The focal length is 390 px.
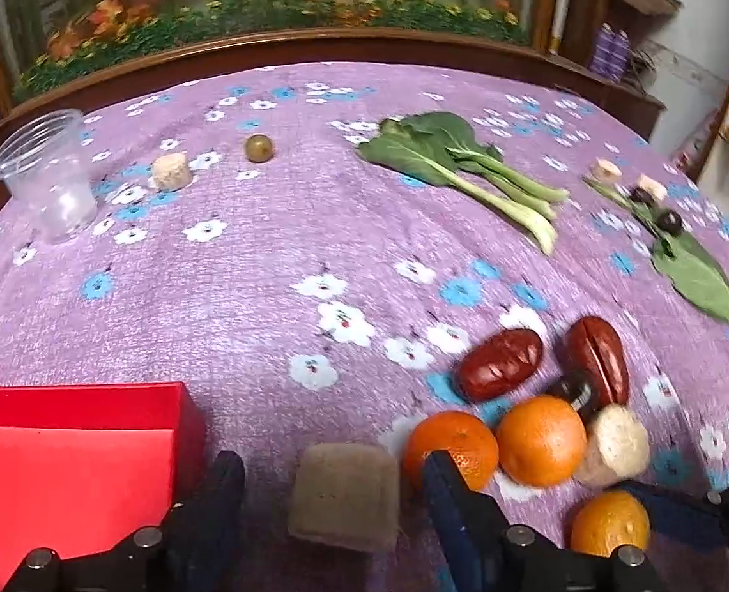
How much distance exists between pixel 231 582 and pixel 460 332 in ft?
0.48

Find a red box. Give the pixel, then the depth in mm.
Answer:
[16,412], 114 mm

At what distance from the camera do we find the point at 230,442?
0.455 feet

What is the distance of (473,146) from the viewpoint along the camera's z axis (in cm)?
30.6

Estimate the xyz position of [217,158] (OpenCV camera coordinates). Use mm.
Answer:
(-120, -121, 302)

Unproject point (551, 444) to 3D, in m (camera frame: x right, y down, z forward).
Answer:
(0.065, 0.048, 0.116)

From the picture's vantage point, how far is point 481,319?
0.19 metres

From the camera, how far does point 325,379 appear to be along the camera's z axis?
162 mm

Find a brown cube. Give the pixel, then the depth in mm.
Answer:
[345, 504], 102 mm

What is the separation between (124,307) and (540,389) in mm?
217

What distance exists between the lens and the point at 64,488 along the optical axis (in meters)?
0.11

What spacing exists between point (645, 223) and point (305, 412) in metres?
0.34

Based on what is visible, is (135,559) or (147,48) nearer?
(135,559)

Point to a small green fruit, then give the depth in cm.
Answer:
(259, 148), 28.9 cm

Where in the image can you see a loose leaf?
(697, 278)

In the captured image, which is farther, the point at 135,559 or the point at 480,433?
the point at 480,433

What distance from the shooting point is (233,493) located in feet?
0.30

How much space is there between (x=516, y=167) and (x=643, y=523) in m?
0.30

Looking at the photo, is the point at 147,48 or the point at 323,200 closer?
the point at 323,200

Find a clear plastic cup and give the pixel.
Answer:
[45, 179]

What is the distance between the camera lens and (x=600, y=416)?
133 millimetres

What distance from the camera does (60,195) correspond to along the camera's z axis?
21.2 centimetres
